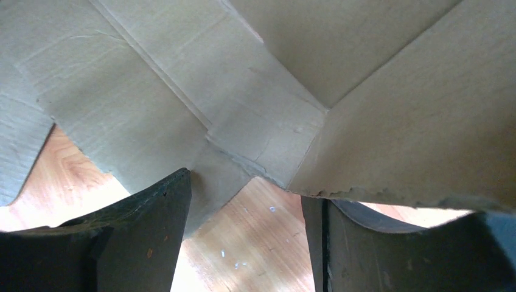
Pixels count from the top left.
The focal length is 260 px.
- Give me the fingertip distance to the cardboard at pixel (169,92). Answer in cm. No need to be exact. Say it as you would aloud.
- seven centimetres
